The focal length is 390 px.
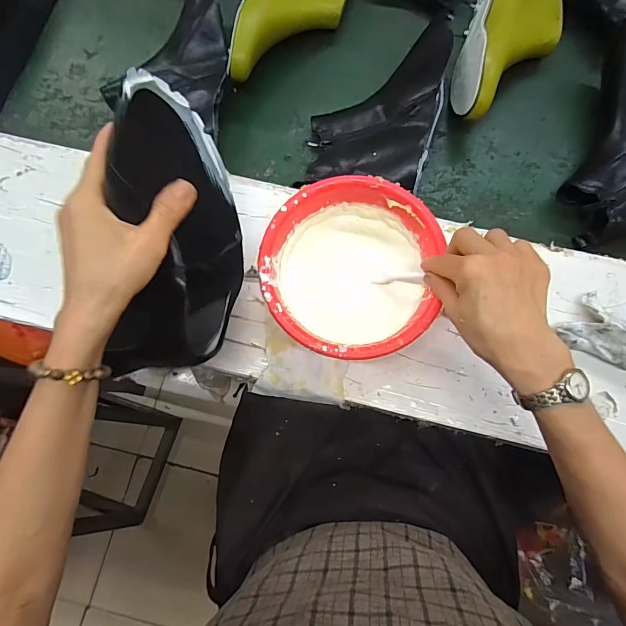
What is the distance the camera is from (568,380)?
0.938 feet

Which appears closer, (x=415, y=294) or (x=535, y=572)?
(x=415, y=294)

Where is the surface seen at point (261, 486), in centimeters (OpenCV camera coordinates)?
(-6.1, 21.0, 47.9)

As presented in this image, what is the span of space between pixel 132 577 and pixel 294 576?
1096 mm

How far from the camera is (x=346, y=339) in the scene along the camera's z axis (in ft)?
1.353

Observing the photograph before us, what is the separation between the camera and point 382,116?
494 mm

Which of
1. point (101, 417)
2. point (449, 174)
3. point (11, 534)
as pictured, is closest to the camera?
point (11, 534)

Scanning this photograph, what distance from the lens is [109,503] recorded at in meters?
1.142

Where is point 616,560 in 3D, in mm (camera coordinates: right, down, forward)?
(238, 193, 295)

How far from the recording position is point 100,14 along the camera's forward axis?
63.5 centimetres

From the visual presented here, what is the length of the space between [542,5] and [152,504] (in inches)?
54.65

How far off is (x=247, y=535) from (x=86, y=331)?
303 millimetres

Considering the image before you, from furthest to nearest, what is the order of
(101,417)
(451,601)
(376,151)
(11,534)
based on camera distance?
(101,417) > (376,151) > (11,534) > (451,601)

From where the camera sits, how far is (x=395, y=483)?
0.472 m

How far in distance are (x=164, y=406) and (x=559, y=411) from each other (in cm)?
113.7

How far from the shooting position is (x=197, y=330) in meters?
0.397

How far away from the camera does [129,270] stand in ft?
0.989

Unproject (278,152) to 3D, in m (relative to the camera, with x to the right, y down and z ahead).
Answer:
(-0.048, -0.229, 0.557)

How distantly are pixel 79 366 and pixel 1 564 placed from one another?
5.64 inches

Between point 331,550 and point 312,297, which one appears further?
point 312,297

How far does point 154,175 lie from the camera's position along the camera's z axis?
335 mm

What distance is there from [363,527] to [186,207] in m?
0.308

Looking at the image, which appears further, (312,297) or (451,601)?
(312,297)
